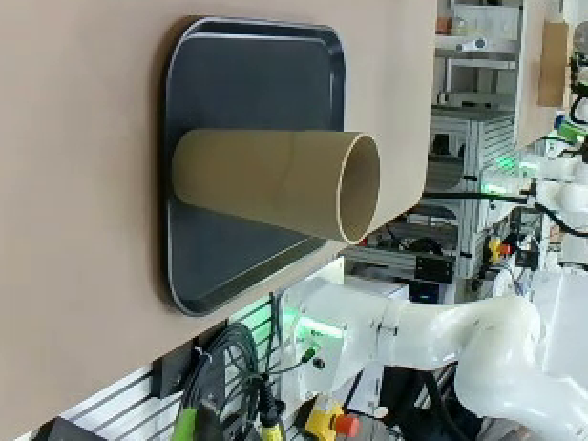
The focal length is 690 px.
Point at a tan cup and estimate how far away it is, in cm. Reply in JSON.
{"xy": [310, 182], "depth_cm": 49.8}
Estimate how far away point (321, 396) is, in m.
1.204
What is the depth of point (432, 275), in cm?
269.9
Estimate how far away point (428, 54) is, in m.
1.173
